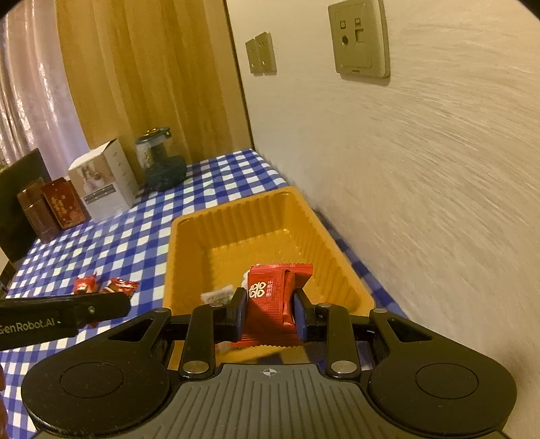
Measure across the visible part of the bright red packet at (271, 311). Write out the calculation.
Actual size ≈ 4.8 cm
Edge pixels: (266, 345), (280, 263)
Size in pixels = √((280 - 266)² + (345 - 263)²) = 83 px
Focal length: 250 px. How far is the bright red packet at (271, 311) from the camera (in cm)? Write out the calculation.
Distance = focal length × actual size / size in pixels = 250 × 4.8 / 83 = 14.5 cm
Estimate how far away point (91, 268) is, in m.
0.453
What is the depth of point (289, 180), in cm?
57.1
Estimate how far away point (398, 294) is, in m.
0.280
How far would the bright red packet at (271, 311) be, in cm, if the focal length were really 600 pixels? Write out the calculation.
Distance = focal length × actual size / size in pixels = 600 × 4.8 / 83 = 34.7 cm
